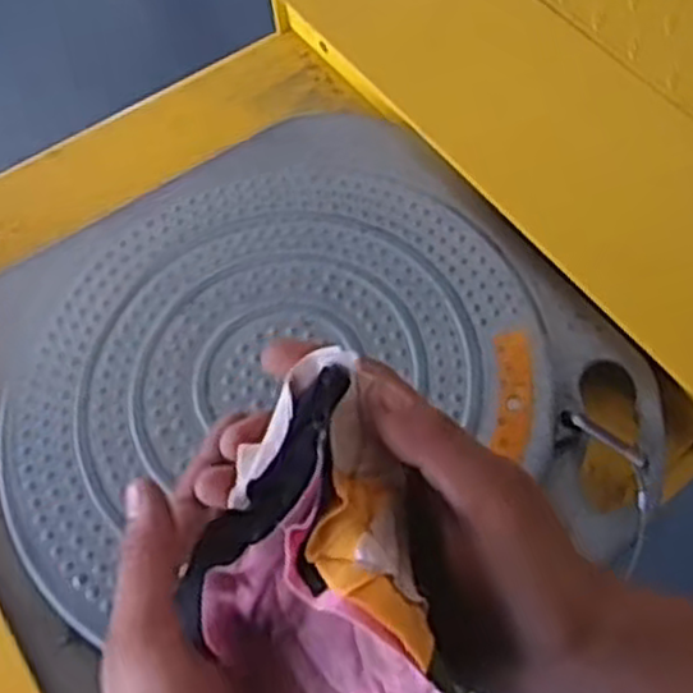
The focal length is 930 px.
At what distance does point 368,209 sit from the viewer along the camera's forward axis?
64.4cm

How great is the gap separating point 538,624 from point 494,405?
0.244 metres

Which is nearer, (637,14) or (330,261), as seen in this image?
(330,261)

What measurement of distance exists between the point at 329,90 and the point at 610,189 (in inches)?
9.77

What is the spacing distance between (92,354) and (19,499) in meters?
0.093

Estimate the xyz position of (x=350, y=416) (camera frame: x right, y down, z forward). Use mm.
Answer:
(2, 24, 350)

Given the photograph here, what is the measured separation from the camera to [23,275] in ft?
2.113

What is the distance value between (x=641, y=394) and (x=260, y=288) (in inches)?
10.12

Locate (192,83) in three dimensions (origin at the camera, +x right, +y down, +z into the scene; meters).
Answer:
(-0.132, -0.224, 0.776)

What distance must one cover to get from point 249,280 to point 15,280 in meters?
0.158

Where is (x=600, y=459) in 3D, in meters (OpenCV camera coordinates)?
(0.162, 0.070, 0.599)

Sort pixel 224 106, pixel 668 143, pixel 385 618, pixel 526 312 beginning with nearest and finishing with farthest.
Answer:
pixel 385 618 < pixel 526 312 < pixel 668 143 < pixel 224 106

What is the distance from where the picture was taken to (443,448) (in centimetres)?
33.7

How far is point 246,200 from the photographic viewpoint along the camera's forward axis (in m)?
0.656

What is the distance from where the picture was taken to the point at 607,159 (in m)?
0.705

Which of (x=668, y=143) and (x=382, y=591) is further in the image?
(x=668, y=143)

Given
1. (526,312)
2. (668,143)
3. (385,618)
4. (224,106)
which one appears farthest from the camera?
(224,106)

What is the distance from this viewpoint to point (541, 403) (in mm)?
572

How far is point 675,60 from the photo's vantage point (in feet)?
2.262

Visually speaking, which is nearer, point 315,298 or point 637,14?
point 315,298

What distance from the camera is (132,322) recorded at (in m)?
0.617

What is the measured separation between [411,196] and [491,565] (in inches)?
14.30

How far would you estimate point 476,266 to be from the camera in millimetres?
617
